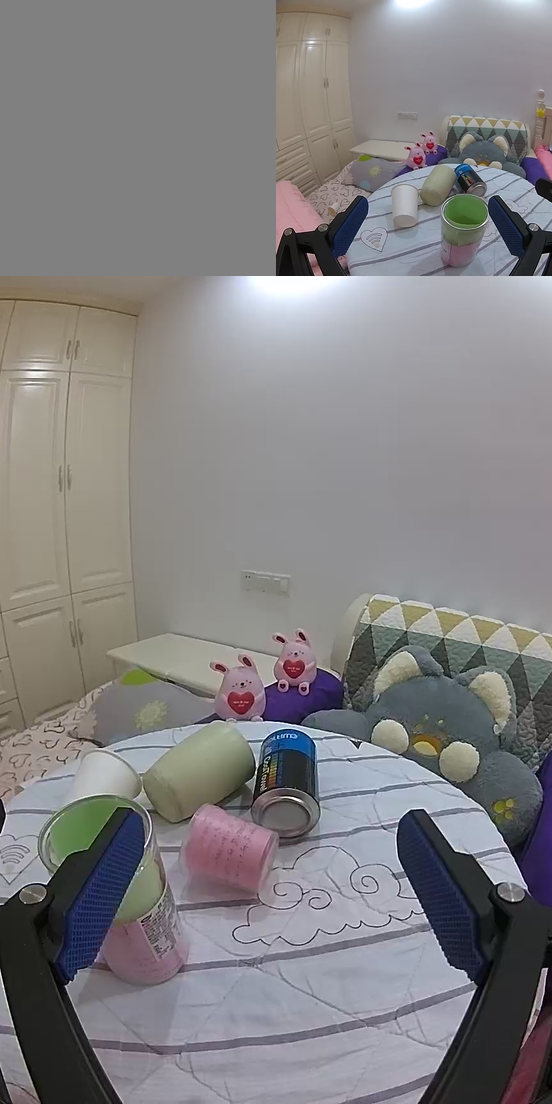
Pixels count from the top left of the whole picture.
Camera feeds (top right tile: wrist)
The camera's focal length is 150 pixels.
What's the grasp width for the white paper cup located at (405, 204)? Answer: 60 mm.
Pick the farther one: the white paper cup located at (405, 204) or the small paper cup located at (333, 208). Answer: The small paper cup.
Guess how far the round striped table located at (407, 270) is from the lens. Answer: 196 mm.
